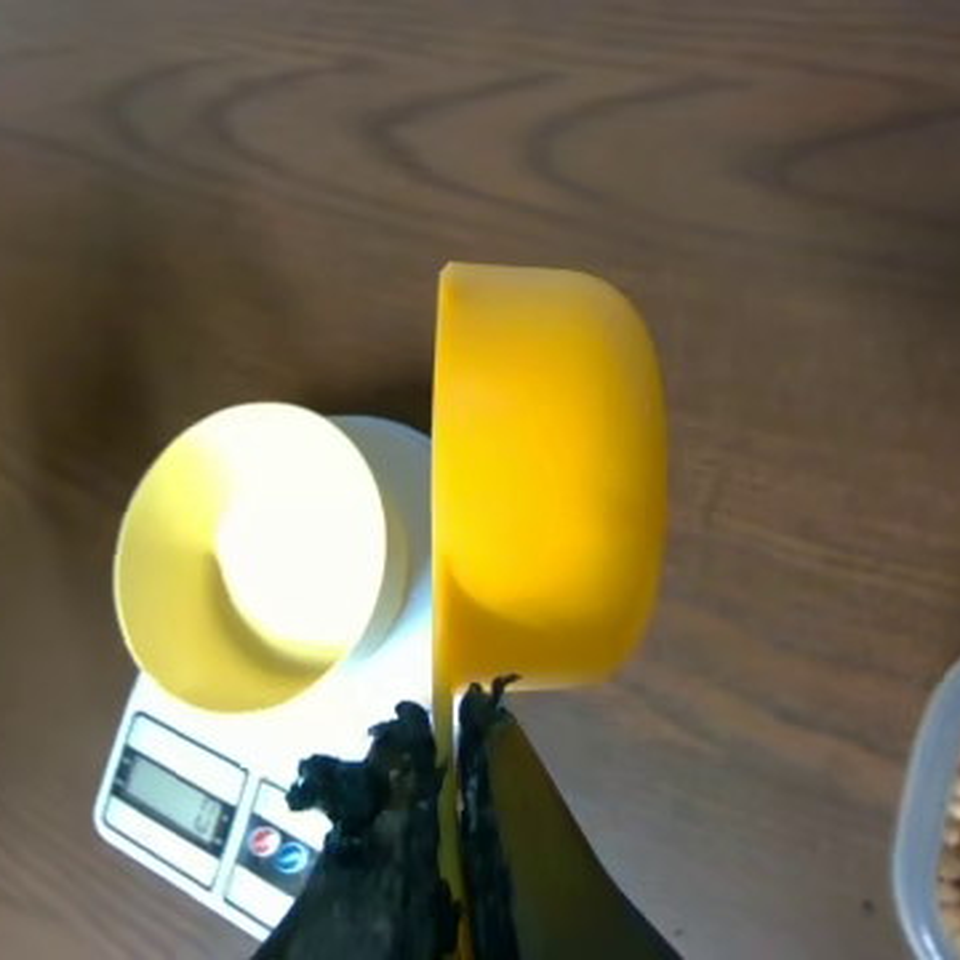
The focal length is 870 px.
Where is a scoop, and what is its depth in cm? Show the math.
Position in the image: (548, 388)
Opposite edges: (549, 270), (549, 686)
Apparent size = 686 − 270 = 416 px
Physical size ≈ 5.4 cm
Distance = focal length × physical size ÷ apparent size = 870 × 5.4 ÷ 416 = 11.3 cm
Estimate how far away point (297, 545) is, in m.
0.36
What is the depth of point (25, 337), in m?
0.52
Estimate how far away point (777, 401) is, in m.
0.35
